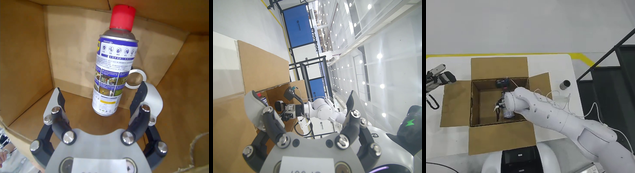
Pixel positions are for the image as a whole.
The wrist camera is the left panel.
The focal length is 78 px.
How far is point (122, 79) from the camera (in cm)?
12.9
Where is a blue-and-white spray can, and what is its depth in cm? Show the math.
Location: (107, 77)
Opposite edges: (96, 55), (131, 65)
Size in the image = √((131 - 96)² + (65 - 55)²) = 36 px
Real size ≈ 5.9 cm
Distance from the camera = focal length · real size / size in the image = 78 · 5.9 / 36 = 12.8 cm
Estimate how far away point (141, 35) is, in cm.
14.1
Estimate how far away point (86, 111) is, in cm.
20.1
